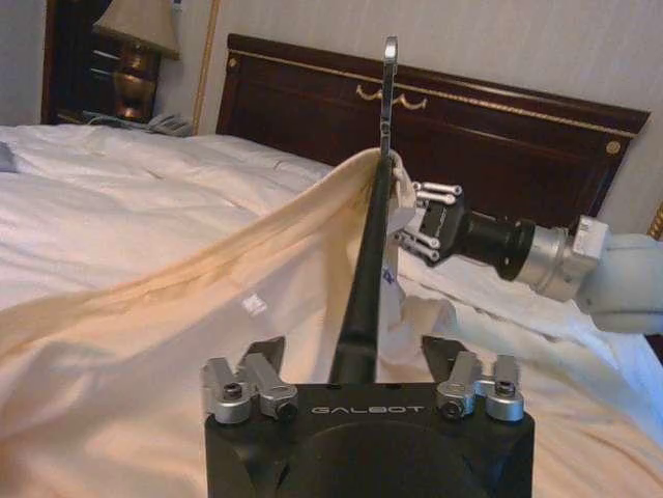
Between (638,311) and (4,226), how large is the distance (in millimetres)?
750

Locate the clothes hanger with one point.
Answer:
(363, 280)

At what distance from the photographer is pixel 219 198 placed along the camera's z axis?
1.003 metres

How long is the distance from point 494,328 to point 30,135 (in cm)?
148.7

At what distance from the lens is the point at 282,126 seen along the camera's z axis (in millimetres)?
2137

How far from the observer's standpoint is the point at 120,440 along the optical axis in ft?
0.880

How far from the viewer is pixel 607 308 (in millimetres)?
396

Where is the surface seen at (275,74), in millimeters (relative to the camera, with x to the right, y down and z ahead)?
(-302, -933, 2103)

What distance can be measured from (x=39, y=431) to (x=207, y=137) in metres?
1.843

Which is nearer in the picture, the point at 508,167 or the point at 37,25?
the point at 508,167

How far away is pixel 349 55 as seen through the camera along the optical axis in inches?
74.99

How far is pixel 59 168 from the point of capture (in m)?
0.945

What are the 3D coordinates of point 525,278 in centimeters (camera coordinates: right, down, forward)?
(20.1, 2.5, 42.5)

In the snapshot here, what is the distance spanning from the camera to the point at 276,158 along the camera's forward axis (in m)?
1.824

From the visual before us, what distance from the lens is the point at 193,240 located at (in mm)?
691

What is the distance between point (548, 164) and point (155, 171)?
1.425m

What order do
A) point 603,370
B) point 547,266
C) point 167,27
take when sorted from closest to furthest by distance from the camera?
1. point 547,266
2. point 603,370
3. point 167,27

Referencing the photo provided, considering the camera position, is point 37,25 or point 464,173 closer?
point 464,173
